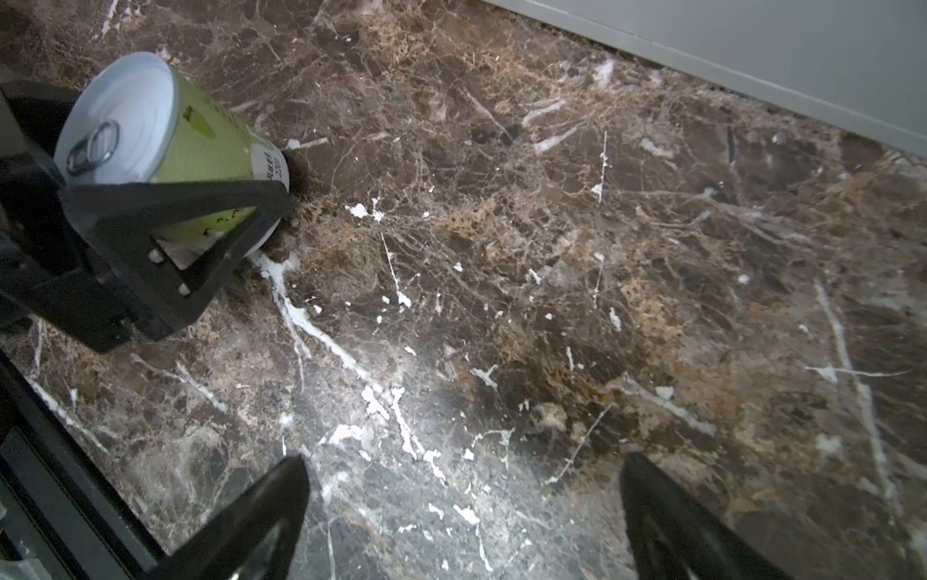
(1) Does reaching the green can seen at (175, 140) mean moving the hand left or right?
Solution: left
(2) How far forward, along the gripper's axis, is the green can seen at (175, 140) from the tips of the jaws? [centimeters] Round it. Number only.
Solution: 9
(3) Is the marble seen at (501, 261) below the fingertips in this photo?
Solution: no
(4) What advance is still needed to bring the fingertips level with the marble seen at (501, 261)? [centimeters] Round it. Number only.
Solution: 9
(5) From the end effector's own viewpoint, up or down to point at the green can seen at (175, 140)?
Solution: up
